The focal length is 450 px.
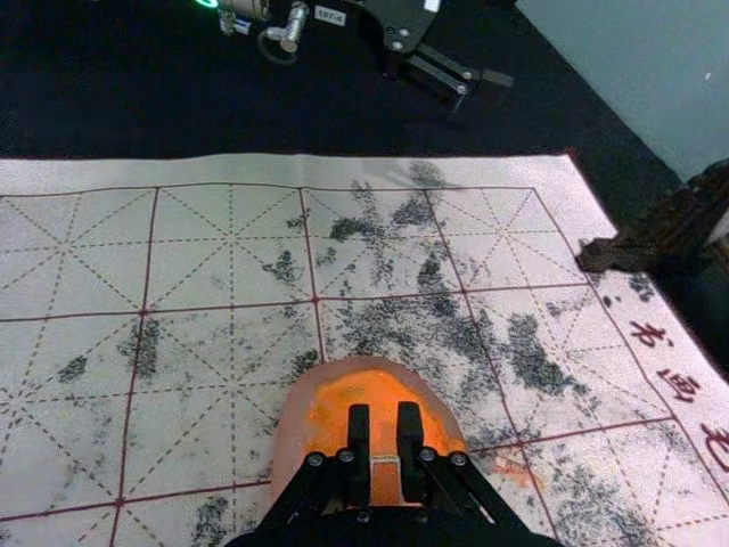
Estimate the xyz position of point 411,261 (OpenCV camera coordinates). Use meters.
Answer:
(0.034, -0.008, 0.305)

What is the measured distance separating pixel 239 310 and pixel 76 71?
28.4 cm

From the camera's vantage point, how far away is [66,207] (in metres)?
0.29

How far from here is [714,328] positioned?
0.30 metres

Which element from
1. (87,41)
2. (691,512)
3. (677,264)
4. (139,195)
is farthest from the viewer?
(87,41)

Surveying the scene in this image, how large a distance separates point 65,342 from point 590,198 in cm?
38.9

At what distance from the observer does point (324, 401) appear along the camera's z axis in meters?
0.22

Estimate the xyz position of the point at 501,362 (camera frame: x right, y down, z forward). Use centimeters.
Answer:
(8.3, 5.3, 26.6)

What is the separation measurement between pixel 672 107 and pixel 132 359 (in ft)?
1.62

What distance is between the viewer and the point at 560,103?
1.537ft

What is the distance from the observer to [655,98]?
17.04 inches

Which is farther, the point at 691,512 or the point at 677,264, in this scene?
the point at 677,264

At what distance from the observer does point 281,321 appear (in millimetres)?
263

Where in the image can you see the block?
[386, 484]

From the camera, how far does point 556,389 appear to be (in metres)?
0.26

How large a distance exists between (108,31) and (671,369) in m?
0.54

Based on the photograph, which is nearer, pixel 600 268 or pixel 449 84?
pixel 449 84

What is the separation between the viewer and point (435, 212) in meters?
0.34
